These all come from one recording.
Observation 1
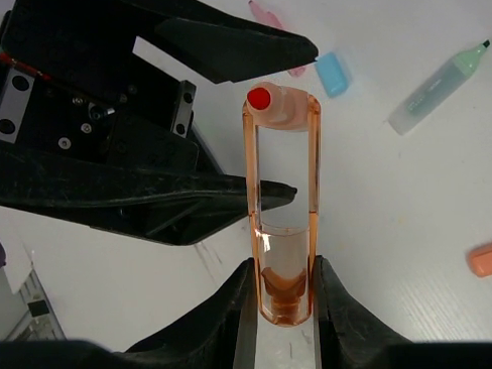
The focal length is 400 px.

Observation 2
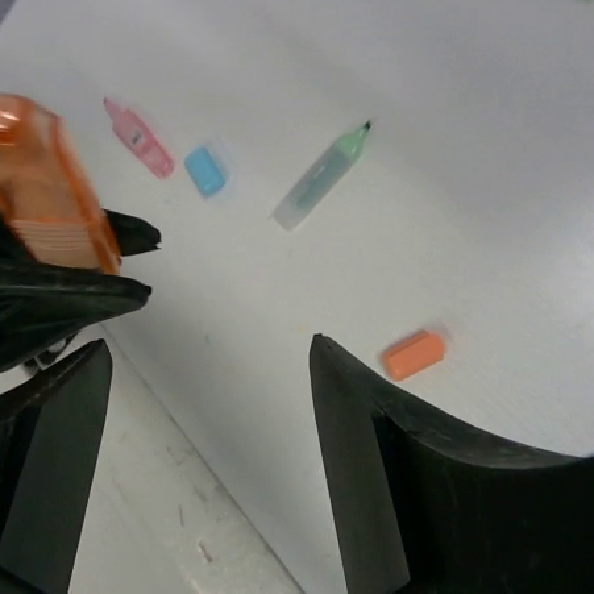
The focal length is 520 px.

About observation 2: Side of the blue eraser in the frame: left.
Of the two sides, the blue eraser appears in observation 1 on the right.
